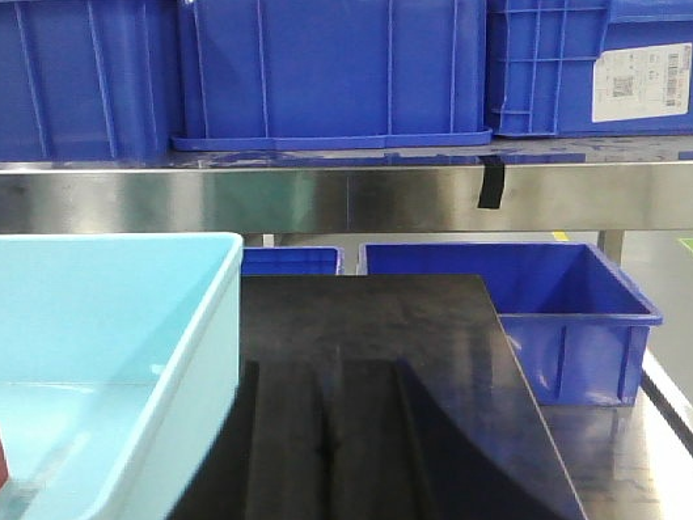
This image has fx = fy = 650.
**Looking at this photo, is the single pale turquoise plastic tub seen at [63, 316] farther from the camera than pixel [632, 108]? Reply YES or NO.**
NO.

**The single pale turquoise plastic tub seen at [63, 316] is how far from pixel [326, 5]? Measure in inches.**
17.3 in.

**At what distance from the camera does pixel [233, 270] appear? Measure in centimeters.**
35.1 cm.

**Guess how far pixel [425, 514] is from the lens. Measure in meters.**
0.076 m.

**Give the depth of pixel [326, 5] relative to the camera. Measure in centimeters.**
67.5 cm.

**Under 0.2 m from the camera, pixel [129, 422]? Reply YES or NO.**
NO.

